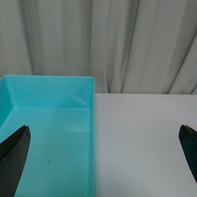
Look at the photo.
From the end effector fingertips to the turquoise bin at (x=48, y=126) it is 0.369 metres.
